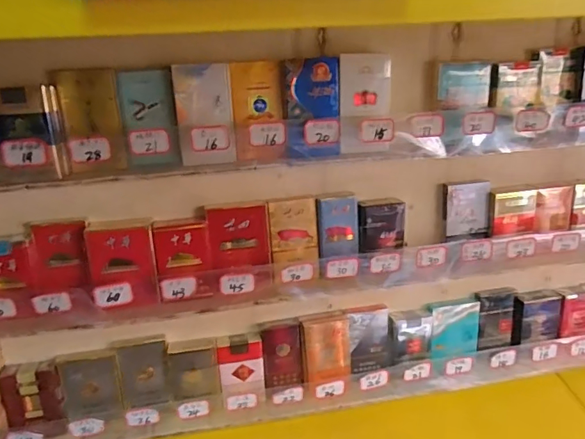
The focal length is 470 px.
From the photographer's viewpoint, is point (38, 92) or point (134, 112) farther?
point (134, 112)

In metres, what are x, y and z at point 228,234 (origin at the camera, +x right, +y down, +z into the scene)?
(-0.071, 0.017, 0.520)

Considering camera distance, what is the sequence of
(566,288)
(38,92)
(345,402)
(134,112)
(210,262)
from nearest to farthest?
(38,92) → (134,112) → (210,262) → (345,402) → (566,288)

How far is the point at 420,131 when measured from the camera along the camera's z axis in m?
0.499

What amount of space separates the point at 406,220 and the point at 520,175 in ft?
0.535

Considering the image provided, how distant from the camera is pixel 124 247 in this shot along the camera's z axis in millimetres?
487

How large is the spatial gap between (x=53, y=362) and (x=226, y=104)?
1.128 feet

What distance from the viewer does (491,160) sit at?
1.892ft

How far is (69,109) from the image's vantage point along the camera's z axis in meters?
0.451

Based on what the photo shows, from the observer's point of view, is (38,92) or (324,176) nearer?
(38,92)

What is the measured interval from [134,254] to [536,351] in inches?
20.66

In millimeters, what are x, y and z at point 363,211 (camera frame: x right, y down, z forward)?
(83, -9, 545)

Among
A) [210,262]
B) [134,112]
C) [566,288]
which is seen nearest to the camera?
[134,112]

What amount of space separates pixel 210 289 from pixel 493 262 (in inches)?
13.23

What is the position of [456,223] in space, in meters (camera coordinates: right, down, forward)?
(0.202, 0.005, 0.580)

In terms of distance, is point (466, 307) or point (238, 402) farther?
point (466, 307)

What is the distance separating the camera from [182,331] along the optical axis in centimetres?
56.4

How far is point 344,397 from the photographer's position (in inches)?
23.09

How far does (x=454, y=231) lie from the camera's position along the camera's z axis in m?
0.583

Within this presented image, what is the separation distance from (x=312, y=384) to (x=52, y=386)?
297mm

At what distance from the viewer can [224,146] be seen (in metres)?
0.460

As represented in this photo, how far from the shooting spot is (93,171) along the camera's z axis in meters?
0.474

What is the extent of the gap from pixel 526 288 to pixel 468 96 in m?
0.284
